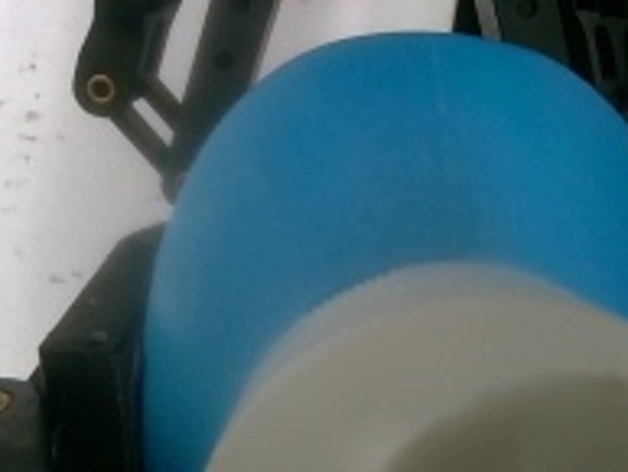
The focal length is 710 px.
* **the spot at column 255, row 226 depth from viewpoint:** 9 cm
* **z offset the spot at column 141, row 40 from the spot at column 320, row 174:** 4 cm
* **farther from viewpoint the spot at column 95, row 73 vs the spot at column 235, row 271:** the spot at column 95, row 73
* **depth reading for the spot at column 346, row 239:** 8 cm
